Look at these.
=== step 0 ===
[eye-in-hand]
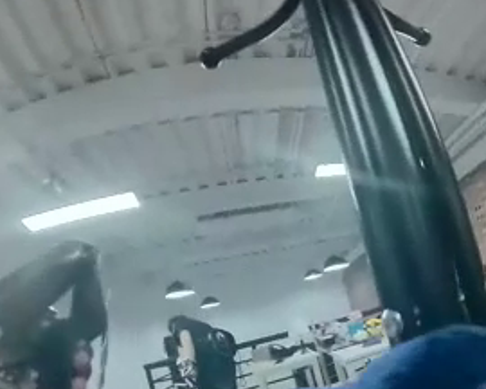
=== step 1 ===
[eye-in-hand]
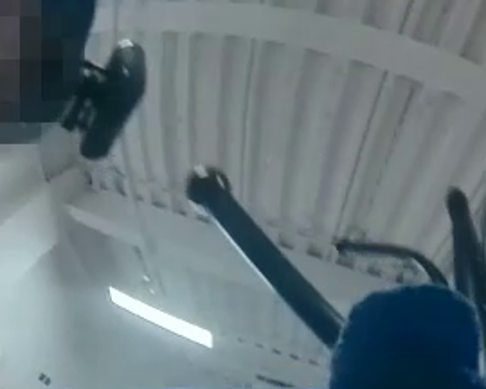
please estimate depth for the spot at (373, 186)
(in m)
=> 1.6 m
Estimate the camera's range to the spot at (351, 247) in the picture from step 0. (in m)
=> 4.8 m
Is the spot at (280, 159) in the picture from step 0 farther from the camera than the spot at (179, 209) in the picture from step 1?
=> Yes
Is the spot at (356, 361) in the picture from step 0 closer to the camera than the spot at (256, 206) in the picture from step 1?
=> Yes
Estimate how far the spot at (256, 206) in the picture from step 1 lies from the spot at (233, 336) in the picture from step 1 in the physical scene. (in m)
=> 2.2 m
